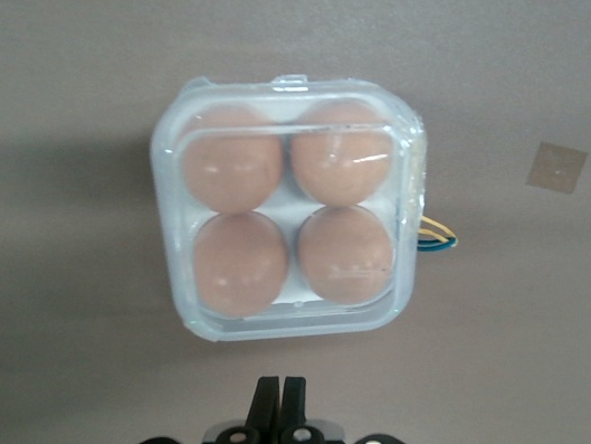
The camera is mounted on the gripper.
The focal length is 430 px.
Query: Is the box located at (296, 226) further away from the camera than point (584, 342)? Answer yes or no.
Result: no
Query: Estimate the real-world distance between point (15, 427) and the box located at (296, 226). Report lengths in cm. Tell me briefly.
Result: Around 20.6 centimeters, point to point.
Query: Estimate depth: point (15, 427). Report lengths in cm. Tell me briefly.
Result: The depth is 24.7 centimeters.
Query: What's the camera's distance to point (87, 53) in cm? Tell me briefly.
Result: 19.6 centimeters.
